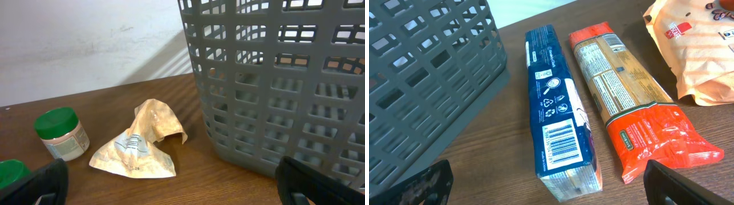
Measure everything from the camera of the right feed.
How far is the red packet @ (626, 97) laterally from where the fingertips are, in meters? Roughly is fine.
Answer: Right 0.10 meters.
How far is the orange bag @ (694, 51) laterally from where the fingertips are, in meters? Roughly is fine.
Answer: Right 0.17 meters.
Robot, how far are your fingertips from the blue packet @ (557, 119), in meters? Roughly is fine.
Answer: Around 0.09 meters.
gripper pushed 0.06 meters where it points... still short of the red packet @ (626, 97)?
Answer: Yes.
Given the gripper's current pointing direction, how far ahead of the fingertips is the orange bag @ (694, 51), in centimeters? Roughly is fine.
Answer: Around 15 centimeters.
